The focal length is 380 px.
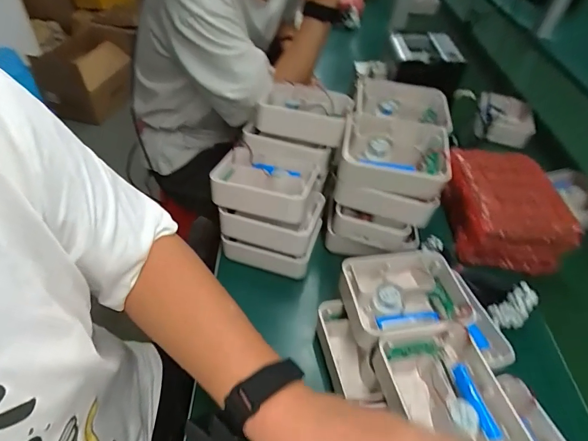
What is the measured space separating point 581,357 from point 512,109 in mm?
504

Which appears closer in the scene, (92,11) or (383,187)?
(383,187)

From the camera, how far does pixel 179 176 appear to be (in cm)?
91.7

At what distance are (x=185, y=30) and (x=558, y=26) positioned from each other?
1.129 m

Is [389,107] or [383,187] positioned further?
[389,107]

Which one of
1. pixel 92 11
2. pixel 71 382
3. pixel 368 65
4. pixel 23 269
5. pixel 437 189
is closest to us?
pixel 23 269

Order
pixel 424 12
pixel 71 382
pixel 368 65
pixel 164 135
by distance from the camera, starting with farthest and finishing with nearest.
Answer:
pixel 424 12 > pixel 164 135 > pixel 368 65 > pixel 71 382

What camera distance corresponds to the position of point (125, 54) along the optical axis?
2155 millimetres

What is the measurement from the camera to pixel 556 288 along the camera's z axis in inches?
26.96

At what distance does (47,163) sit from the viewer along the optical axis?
240 mm

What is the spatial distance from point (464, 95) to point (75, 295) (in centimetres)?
78.6

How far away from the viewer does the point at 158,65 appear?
764mm

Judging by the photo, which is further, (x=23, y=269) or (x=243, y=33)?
(x=243, y=33)

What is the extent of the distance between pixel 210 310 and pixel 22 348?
0.161m

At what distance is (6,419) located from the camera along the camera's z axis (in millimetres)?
210

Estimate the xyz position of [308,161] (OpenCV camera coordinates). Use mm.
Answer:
(19, -83, 530)

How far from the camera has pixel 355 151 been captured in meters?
0.500

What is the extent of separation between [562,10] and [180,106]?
44.94 inches

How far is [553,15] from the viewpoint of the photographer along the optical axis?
1.174m

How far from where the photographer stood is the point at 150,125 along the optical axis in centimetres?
88.5

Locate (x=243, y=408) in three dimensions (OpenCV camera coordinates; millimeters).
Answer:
(-40, 147, 293)

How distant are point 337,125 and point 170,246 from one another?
0.273 m

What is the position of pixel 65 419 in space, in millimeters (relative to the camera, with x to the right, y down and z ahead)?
(-169, 147, 266)
